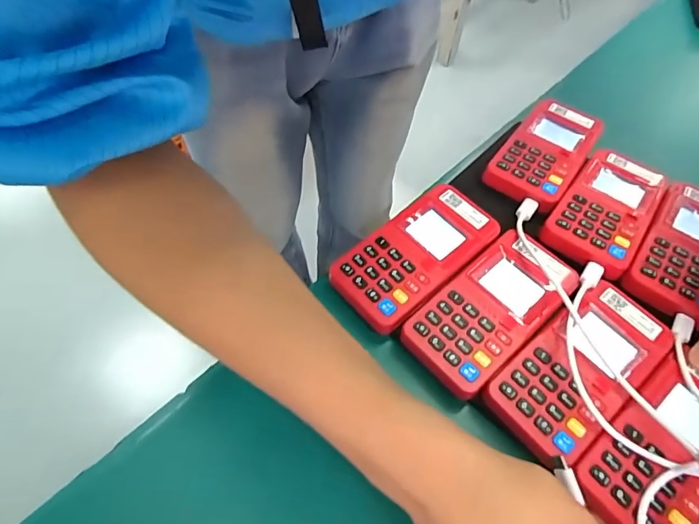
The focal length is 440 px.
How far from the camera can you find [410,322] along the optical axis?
0.287 metres

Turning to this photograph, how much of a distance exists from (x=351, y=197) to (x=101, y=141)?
1.639 feet

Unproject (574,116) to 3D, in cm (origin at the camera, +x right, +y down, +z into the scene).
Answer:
(20.0, -12.9, 39.2)

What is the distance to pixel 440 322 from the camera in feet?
0.942

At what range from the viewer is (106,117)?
18.9 centimetres

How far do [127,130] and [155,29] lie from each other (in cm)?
4.3

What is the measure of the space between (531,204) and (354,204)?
0.367 m

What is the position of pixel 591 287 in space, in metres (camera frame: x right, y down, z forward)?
(0.163, 0.017, 0.297)

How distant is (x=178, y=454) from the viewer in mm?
274

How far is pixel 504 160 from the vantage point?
1.164 feet

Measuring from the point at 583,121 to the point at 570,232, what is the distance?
13.7cm

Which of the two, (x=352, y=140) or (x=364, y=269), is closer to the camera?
(x=364, y=269)

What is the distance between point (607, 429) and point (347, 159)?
0.473m

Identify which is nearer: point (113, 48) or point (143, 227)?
point (113, 48)

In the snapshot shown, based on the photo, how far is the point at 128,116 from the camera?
193 mm

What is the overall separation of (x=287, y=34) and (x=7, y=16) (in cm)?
30.7

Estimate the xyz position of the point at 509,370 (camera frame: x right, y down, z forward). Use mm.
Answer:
(98, 66, 271)

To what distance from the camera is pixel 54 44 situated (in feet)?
0.583

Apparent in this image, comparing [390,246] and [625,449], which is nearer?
[625,449]

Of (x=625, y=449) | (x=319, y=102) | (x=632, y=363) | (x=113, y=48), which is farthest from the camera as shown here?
(x=319, y=102)

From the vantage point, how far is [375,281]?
0.991 ft

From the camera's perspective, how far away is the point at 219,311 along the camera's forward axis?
210 millimetres

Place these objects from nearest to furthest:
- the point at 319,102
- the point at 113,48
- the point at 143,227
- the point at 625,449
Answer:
1. the point at 113,48
2. the point at 143,227
3. the point at 625,449
4. the point at 319,102
